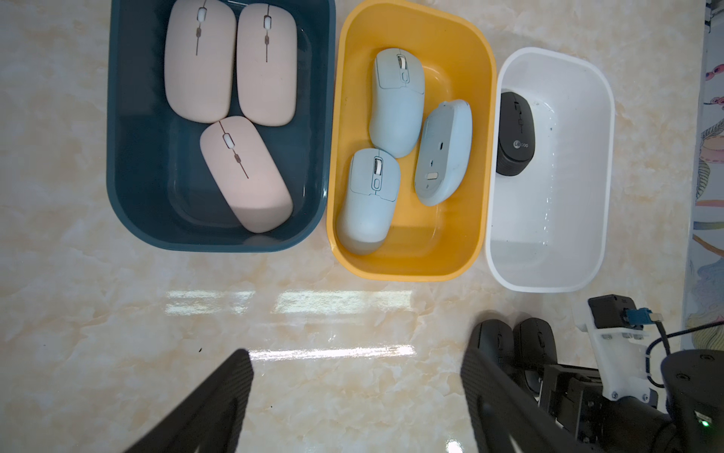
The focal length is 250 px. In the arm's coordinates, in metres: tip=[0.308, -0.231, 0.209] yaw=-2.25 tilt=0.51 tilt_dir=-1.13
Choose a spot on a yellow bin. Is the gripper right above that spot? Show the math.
Yellow bin: at (433, 242)
Where the gripper would land: (317, 267)
Gap right in the picture ≈ 0.142 m
Gap up in the picture ≈ 0.023 m
Picture right, in the arm's axes = (cos(yaw), sin(yaw)) = (cos(-2.25), sin(-2.25)) = (-0.628, -0.778)
Picture up, in the arm's axes = (-sin(yaw), cos(yaw)) = (0.778, -0.628)
Move = gap right × picture right + gap up × picture up = 0.142 × (-0.628, -0.778) + 0.023 × (0.778, -0.628) = (-0.071, -0.125) m
Target = tip + move = (0.308, -0.231) + (-0.071, -0.125) = (0.237, -0.356) m
Distance to move = √((-0.071)² + (-0.125)²) = 0.144 m
Lined up (within 0.02 m)? 0.144 ≥ 0.02, so no
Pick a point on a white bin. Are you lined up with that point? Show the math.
White bin: at (549, 205)
Where the gripper would land: (317, 267)
Gap right in the picture ≈ 0.319 m
Gap up in the picture ≈ 0.068 m
Picture right, in the arm's axes = (cos(yaw), sin(yaw)) = (cos(-2.25), sin(-2.25)) = (-0.628, -0.778)
Picture up, in the arm's axes = (-sin(yaw), cos(yaw)) = (0.778, -0.628)
Move = gap right × picture right + gap up × picture up = 0.319 × (-0.628, -0.778) + 0.068 × (0.778, -0.628) = (-0.147, -0.291) m
Target = tip + move = (0.308, -0.231) + (-0.147, -0.291) = (0.161, -0.522) m
Distance to move = √((-0.147)² + (-0.291)²) = 0.326 m
Lined up (within 0.02 m)? 0.326 ≥ 0.02, so no
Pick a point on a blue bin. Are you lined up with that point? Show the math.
Blue bin: at (164, 194)
Where the gripper would land: (317, 267)
Gap right in the picture ≈ -0.146 m
Gap up in the picture ≈ 0.075 m
Picture right, in the arm's axes = (cos(yaw), sin(yaw)) = (cos(-2.25), sin(-2.25)) = (-0.628, -0.778)
Picture up, in the arm's axes = (-sin(yaw), cos(yaw)) = (0.778, -0.628)
Move = gap right × picture right + gap up × picture up = -0.146 × (-0.628, -0.778) + 0.075 × (0.778, -0.628) = (0.150, 0.066) m
Target = tip + move = (0.308, -0.231) + (0.150, 0.066) = (0.458, -0.165) m
Distance to move = √(0.150² + 0.066²) = 0.164 m
Lined up (within 0.02 m)? 0.164 ≥ 0.02, so no
